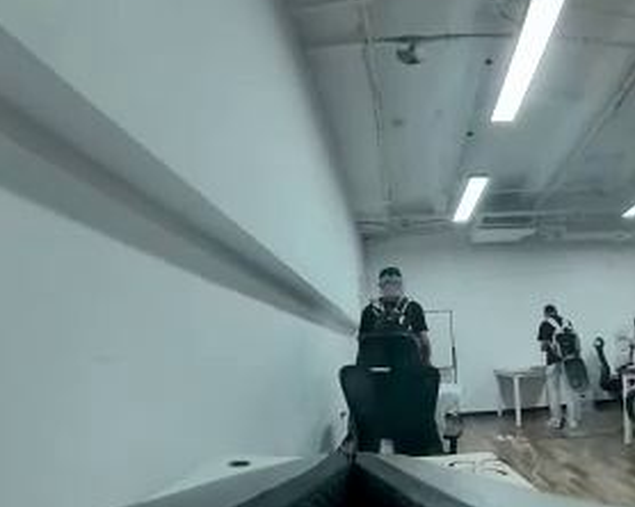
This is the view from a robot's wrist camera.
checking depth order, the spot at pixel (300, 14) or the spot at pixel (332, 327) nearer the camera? The spot at pixel (300, 14).
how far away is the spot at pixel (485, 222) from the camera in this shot 16.8 feet.
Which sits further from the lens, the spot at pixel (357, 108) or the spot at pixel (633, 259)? The spot at pixel (633, 259).
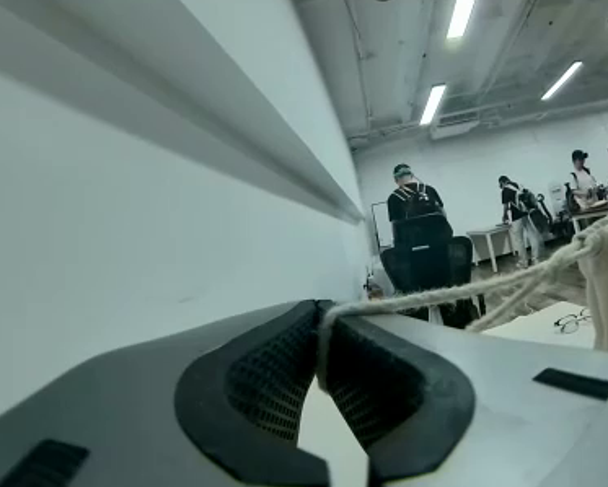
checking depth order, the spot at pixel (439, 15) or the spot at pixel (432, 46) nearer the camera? The spot at pixel (439, 15).
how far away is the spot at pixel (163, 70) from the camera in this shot 1.2 feet.
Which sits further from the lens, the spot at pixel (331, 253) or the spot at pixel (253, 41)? The spot at pixel (331, 253).
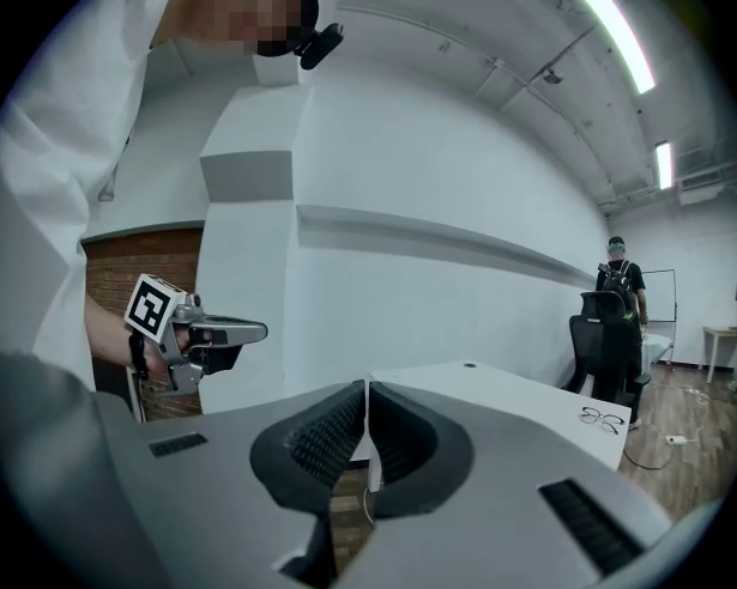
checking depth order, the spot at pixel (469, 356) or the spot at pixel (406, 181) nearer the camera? The spot at pixel (406, 181).
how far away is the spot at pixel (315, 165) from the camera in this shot 2.4 feet.
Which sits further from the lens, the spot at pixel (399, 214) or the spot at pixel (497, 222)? The spot at pixel (497, 222).
